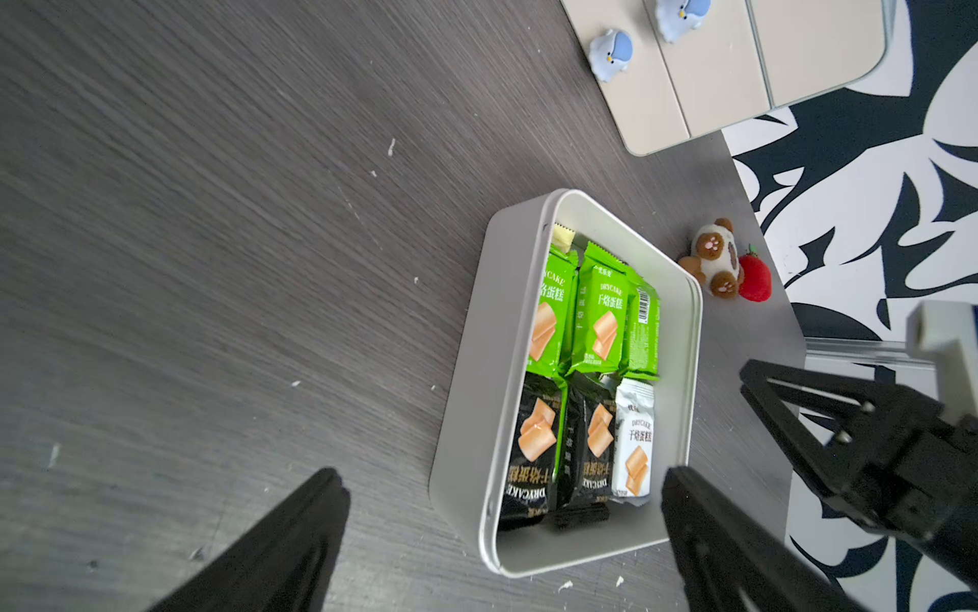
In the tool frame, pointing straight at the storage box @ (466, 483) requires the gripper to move down.
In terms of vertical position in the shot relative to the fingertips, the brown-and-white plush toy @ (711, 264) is further up.
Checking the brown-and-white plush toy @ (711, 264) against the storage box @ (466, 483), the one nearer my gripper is the storage box.
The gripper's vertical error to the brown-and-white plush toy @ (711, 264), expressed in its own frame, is 5.0 cm down.
